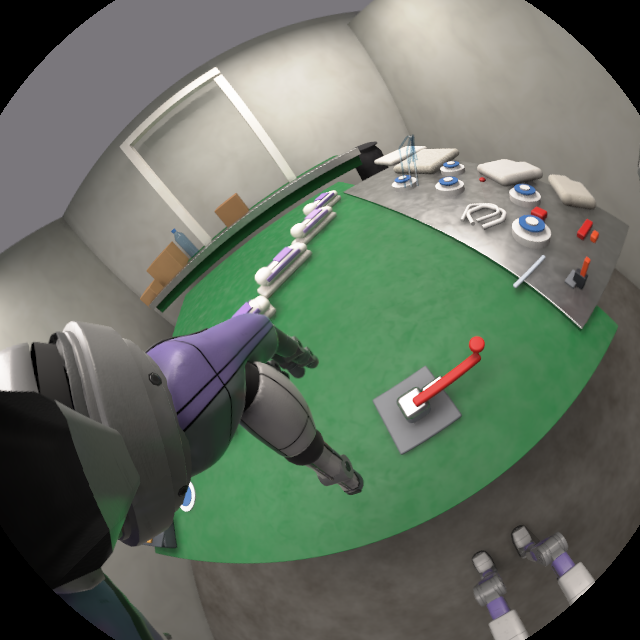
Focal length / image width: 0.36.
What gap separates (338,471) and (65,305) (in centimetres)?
262.3

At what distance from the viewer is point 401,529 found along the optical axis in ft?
0.824

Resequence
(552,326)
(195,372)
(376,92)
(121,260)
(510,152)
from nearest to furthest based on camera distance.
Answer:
(195,372), (552,326), (510,152), (376,92), (121,260)

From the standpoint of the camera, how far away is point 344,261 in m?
0.786

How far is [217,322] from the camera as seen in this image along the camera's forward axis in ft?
3.295

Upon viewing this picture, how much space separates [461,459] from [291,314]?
625 mm

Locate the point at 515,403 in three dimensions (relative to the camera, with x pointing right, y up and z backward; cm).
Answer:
(34.5, -14.7, -28.1)

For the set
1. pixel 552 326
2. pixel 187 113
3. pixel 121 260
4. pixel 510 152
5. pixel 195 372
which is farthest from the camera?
pixel 121 260

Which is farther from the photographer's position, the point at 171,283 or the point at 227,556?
the point at 171,283

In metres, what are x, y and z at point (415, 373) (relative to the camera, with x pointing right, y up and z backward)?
(0.189, -0.106, -0.419)

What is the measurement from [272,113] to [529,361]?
105.25 inches

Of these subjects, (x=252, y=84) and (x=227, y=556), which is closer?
(x=227, y=556)

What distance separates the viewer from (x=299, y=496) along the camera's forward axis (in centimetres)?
37.1

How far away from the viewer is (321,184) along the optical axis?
62.32 inches

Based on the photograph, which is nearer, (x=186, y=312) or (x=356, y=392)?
(x=356, y=392)

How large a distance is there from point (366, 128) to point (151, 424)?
2.956 m

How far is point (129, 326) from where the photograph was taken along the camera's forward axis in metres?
1.945

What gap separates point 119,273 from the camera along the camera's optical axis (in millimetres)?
2024

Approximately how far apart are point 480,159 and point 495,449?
96.59 inches

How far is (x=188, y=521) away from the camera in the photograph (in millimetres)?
411

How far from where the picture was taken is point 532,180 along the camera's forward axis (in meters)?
0.524

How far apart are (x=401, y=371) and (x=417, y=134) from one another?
2.926 metres

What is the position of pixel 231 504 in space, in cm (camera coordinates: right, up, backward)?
(-22.1, -46.1, -41.2)
